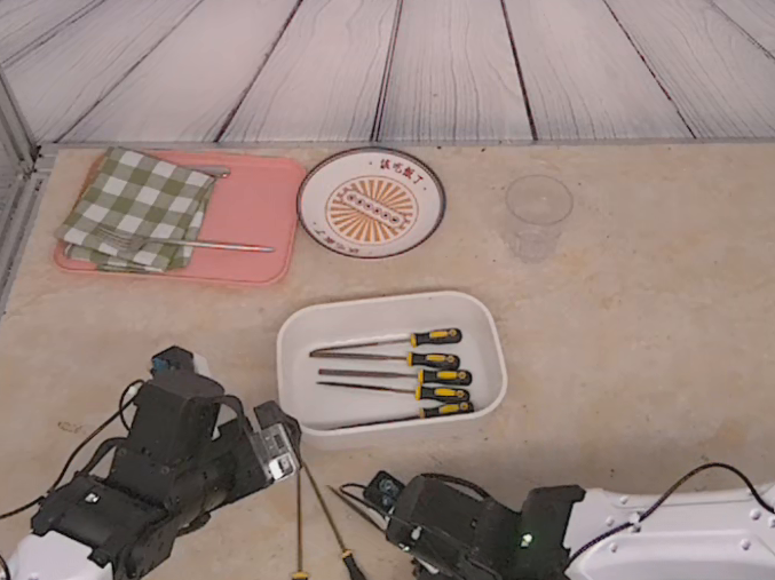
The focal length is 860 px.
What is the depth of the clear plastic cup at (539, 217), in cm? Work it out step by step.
Real span ≈ 11.0 cm
Edges: (539, 174), (539, 260)
Span in the image = 260 − 174 = 86 px
Depth = focal length × real span ÷ span in the image = 860 × 11.0 ÷ 86 = 110.0 cm
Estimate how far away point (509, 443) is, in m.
0.951
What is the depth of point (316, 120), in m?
1.242
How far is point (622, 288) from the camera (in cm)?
108.2
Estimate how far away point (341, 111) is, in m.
1.234
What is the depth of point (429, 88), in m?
1.194
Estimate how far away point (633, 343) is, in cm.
102.8
